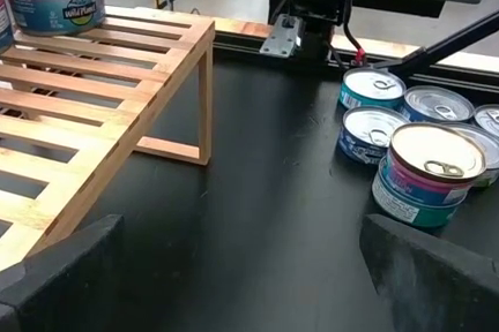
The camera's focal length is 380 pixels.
| the small blue-labelled tin at pixel column 371, row 122 left/right of gripper | right |
| fingers to the small blue-labelled tin at pixel column 371, row 122 forward along the tool axis (inches) | 14.2 |
